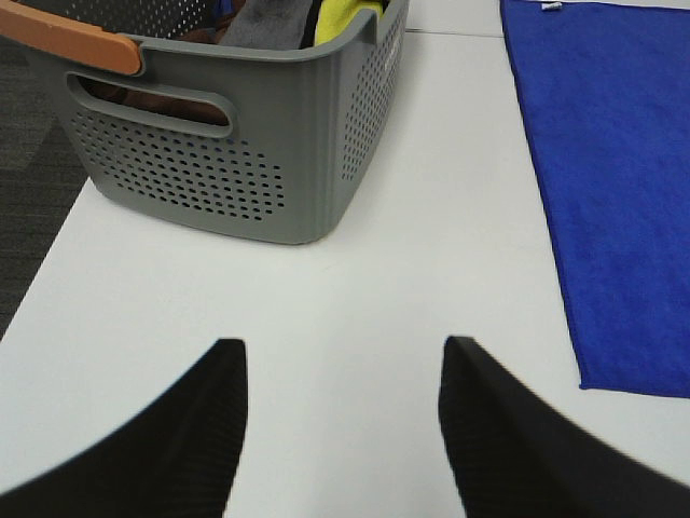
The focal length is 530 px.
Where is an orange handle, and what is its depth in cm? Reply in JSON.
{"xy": [80, 42], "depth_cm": 32.8}
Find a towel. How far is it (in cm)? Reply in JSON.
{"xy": [602, 70], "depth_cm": 60.8}
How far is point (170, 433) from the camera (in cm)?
7.8
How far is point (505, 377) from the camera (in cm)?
9.7
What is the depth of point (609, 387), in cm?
38.1
